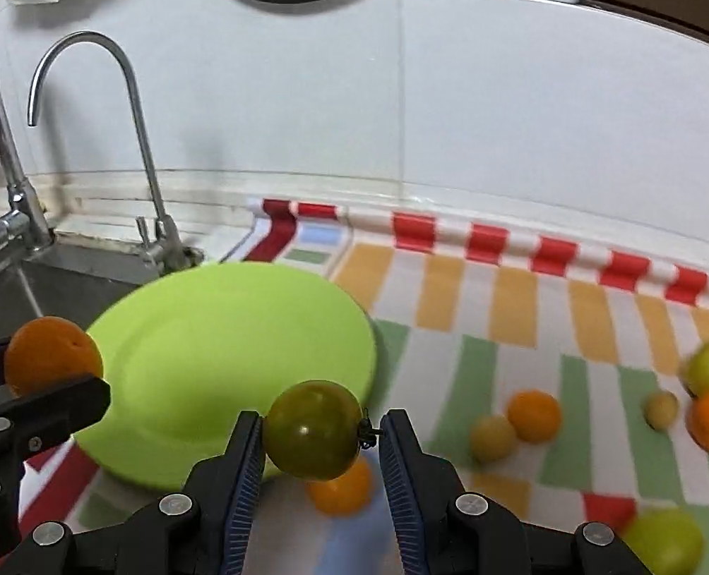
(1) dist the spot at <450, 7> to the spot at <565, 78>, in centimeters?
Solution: About 11.0 centimeters.
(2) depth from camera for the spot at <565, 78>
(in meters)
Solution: About 0.303 meters.
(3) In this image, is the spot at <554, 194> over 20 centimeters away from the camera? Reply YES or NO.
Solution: YES.
